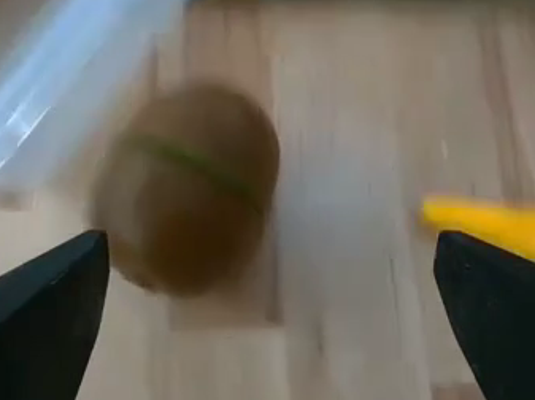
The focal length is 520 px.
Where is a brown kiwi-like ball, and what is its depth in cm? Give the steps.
Location: (189, 208)
Edges: (152, 288), (221, 84)
Size in the image = sqrt((221 - 152)^2 + (288 - 84)^2) = 215 px
True size ≈ 6.3 cm
Distance from the camera = focal length * true size / size in the image = 520 * 6.3 / 215 = 15.2 cm
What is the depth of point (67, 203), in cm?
18.8
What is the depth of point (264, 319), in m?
0.17
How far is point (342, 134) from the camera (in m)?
0.19
